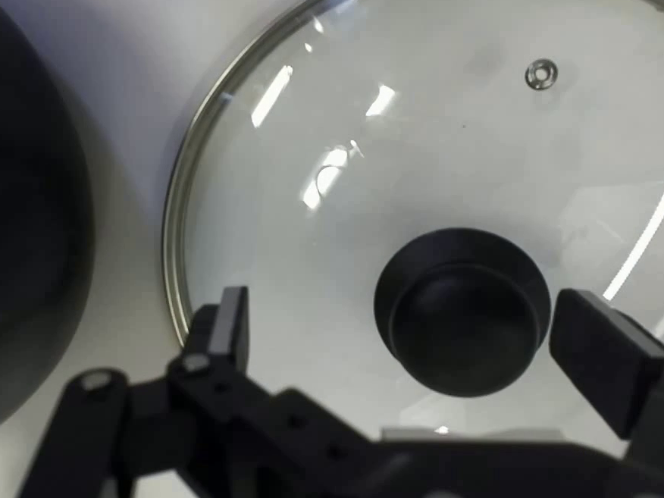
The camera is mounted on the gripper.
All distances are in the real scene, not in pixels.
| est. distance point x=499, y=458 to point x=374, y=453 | 0.024 metres |
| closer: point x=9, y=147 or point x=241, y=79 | point x=9, y=147 |
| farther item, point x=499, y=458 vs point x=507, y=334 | point x=507, y=334 |
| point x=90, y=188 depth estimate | 0.242 metres |
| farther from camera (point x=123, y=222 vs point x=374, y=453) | point x=123, y=222 |
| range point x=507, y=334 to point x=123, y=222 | 0.176 metres |
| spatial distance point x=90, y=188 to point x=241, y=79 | 0.084 metres |
